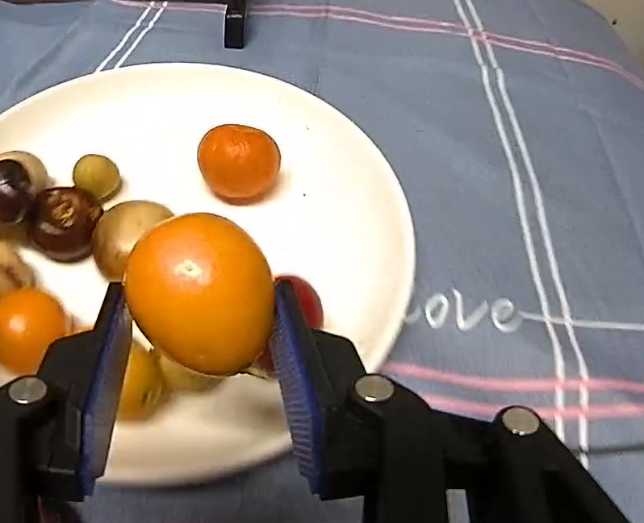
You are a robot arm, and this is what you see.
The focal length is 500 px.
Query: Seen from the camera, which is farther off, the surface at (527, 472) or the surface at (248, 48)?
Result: It's the surface at (248, 48).
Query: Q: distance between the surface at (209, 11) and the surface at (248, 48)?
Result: It's about 3.2 inches.
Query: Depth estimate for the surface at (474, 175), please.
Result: Maybe 11.9 inches.
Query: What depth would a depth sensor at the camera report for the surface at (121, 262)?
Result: It's about 8.1 inches away.
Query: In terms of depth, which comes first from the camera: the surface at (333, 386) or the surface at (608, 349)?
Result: The surface at (333, 386).
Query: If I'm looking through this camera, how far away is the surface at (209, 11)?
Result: I'd estimate 16.5 inches.
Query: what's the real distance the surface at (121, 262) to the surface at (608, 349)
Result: approx 9.8 inches
